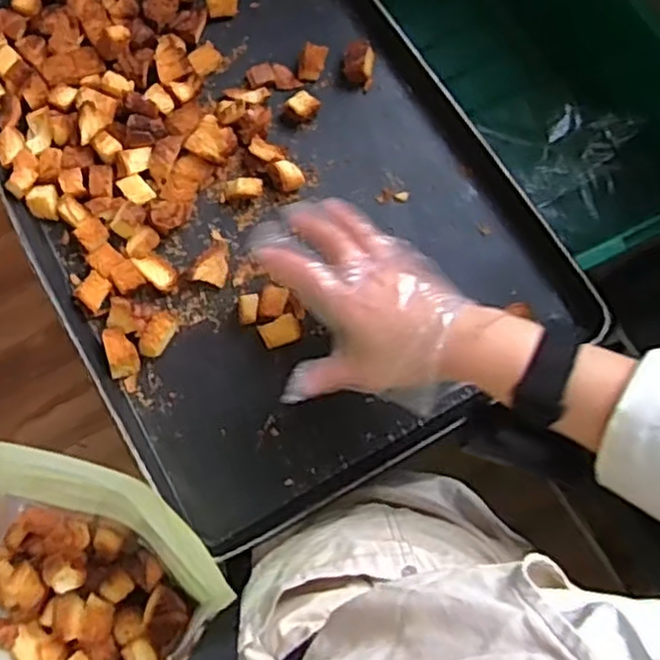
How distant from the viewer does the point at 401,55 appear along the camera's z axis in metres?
0.656

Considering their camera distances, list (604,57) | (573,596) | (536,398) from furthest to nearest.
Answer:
(604,57) → (536,398) → (573,596)

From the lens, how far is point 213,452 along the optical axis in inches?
23.41

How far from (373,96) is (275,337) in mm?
253

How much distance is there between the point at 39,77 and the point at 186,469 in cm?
38.7

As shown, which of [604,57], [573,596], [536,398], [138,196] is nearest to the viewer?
[573,596]

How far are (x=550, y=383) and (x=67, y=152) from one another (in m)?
0.430

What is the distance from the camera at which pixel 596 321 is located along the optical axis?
0.633 meters

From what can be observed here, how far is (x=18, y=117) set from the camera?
1.932 ft

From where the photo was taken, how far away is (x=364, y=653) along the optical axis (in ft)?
1.214

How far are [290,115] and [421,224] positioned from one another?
15.5cm

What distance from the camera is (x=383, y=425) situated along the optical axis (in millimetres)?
614

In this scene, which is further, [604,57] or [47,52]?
[604,57]

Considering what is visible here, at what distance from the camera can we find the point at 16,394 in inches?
52.61

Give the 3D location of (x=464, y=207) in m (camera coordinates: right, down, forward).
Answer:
(0.114, -0.115, 0.652)

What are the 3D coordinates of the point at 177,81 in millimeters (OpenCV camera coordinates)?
(-143, -236, 608)

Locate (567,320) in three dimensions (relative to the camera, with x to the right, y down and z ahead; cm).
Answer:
(18.6, -1.6, 63.9)

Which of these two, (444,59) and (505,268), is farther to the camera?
(444,59)

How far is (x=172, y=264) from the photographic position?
602 millimetres

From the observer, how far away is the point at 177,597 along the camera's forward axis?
1.919 ft

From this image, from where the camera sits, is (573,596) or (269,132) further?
(269,132)

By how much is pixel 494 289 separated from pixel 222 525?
0.995 feet

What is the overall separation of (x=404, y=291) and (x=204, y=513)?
0.250m
